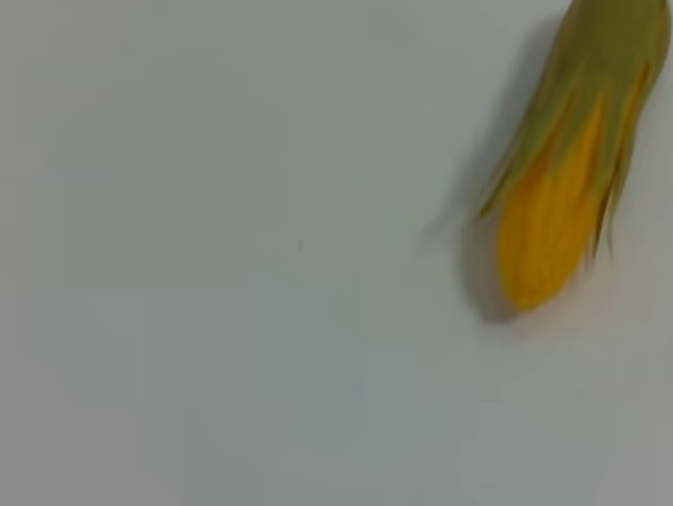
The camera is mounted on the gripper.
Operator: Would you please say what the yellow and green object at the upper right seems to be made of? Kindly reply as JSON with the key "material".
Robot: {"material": "plastic"}
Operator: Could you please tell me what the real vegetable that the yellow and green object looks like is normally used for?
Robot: It is normally used as food, cooked and eaten.
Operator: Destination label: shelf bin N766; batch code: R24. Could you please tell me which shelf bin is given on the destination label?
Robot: The shelf bin given is N766.
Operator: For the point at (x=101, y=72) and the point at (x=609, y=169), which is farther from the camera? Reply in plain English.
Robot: The point at (x=101, y=72) is deeper.
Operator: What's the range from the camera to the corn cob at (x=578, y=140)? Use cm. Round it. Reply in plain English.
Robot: About 43 cm from the camera.
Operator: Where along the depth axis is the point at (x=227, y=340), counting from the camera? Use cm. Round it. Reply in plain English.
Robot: Somewhere near 44 cm.
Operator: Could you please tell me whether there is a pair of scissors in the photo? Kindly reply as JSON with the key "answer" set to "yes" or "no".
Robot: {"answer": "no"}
